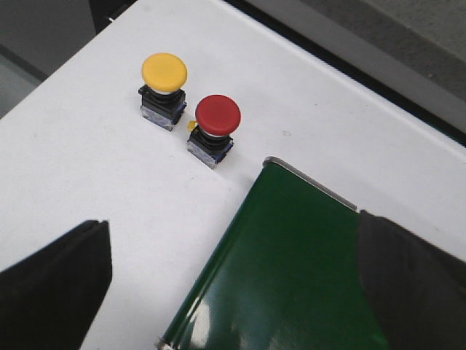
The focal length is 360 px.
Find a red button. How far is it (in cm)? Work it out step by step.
Location: (217, 112)
Opposite edges: (202, 99), (234, 130)
Size in pixels = sqrt((234 - 202)**2 + (130 - 99)**2) = 45 px
Actual size ~ 3.8 cm
Distance = focal length * actual size / size in pixels = 360 * 3.8 / 45 = 30.4 cm
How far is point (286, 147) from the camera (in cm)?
38.1
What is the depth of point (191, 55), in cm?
41.0
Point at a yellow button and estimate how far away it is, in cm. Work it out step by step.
Location: (164, 71)
Opposite edges: (142, 72), (186, 72)
Size in pixels = 186 - 142 = 44 px
Actual size ~ 3.7 cm
Distance = focal length * actual size / size in pixels = 360 * 3.7 / 44 = 30.3 cm
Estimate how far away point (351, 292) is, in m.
0.264
